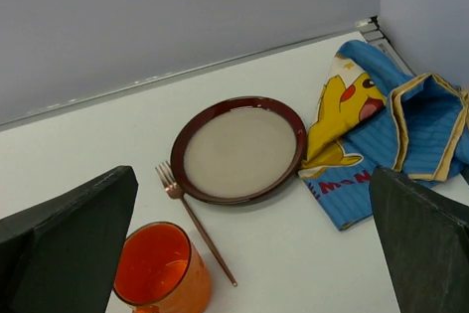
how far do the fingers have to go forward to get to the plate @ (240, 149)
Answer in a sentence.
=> Projected onto the approach axis, the distance from the fingertips to the plate @ (240, 149) comes to 27.0cm.
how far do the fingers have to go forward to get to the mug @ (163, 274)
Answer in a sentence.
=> Projected onto the approach axis, the distance from the fingertips to the mug @ (163, 274) comes to 8.1cm.
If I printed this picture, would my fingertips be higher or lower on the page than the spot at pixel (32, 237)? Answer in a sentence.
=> The fingertips are higher in the picture.
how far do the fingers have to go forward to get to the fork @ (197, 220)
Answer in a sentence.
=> Projected onto the approach axis, the distance from the fingertips to the fork @ (197, 220) comes to 15.5cm.
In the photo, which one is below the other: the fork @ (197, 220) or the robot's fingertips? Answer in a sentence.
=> The fork @ (197, 220) appears below the robot's fingertips in the photo.
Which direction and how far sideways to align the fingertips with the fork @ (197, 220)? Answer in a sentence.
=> Compared with the fingertips, the fork @ (197, 220) sits off to the side by 7.0cm to the left.
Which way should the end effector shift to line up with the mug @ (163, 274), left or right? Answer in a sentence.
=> In this image, the mug @ (163, 274) sits on the gripper's left.
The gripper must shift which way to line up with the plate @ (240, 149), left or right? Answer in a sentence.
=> Relative to the end effector, the plate @ (240, 149) falls on the left.
